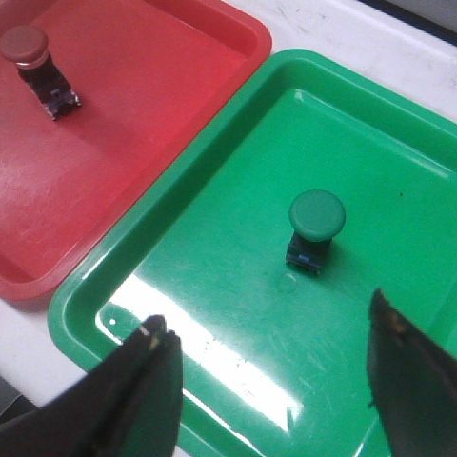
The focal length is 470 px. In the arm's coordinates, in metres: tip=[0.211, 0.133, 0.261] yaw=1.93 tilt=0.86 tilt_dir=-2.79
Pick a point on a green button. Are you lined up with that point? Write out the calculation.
Green button: at (317, 213)
Spot straight below the gripper: (274, 428)
Gap right in the picture ≈ 0.032 m
Gap up in the picture ≈ 0.123 m
Picture right, in the arm's axes = (cos(yaw), sin(yaw)) = (cos(1.93), sin(1.93)) = (-0.352, 0.936)
Picture up, in the arm's axes = (-sin(yaw), cos(yaw)) = (-0.936, -0.352)
Move = gap right · picture right + gap up · picture up = 0.032 · (-0.352, 0.936) + 0.123 · (-0.936, -0.352) = (-0.126, -0.013) m
Goal = tip + move = (0.211, 0.133) + (-0.126, -0.013) = (0.085, 0.120) m
Length of the move = √((-0.126)² + (-0.013)²) = 0.127 m
Lined up (within 0.02 m)? 0.127 ≥ 0.02, so no
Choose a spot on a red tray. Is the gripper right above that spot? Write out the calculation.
Red tray: at (152, 67)
Spot straight below the gripper: (274, 428)
Gap right in the picture ≈ -0.110 m
Gap up in the picture ≈ 0.321 m
Picture right, in the arm's axes = (cos(yaw), sin(yaw)) = (cos(1.93), sin(1.93)) = (-0.352, 0.936)
Picture up, in the arm's axes = (-sin(yaw), cos(yaw)) = (-0.936, -0.352)
Move = gap right · picture right + gap up · picture up = -0.110 · (-0.352, 0.936) + 0.321 · (-0.936, -0.352) = (-0.262, -0.216) m
Goal = tip + move = (0.211, 0.133) + (-0.262, -0.216) = (-0.051, -0.083) m
Length of the move = √((-0.262)² + (-0.216)²) = 0.340 m
Lined up (within 0.02 m)? 0.340 ≥ 0.02, so no
